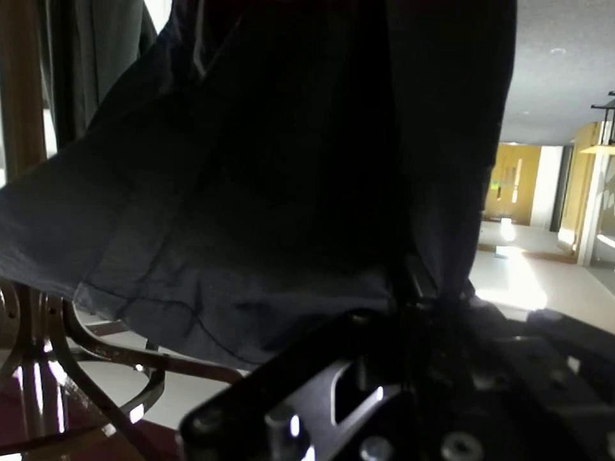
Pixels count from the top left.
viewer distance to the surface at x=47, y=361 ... 0.51m
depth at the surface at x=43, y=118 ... 0.51m
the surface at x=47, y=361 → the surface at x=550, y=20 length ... 3.98m
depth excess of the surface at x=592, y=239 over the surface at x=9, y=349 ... 6.44m
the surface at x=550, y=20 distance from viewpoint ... 3.30m
